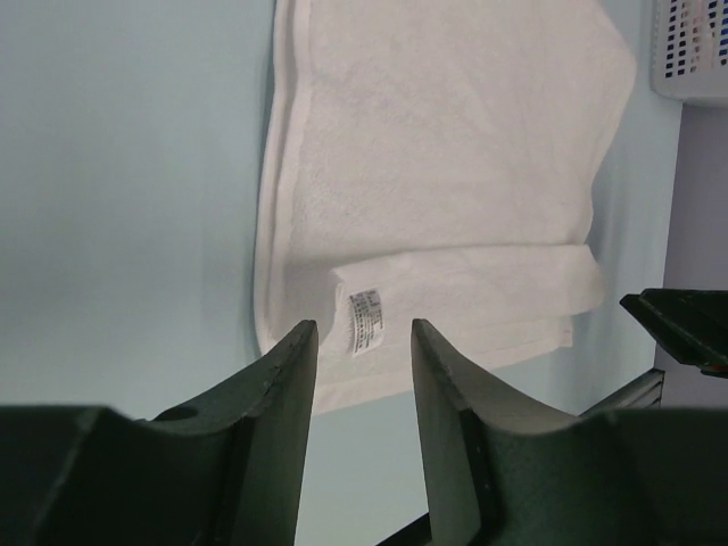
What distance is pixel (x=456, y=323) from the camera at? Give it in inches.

12.3 in

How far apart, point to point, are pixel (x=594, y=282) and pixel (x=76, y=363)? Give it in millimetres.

435 mm

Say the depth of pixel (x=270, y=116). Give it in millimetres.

199 mm

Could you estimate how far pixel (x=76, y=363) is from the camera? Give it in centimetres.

15.8 cm

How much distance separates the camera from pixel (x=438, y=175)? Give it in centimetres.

28.1 cm

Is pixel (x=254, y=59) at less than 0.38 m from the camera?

yes

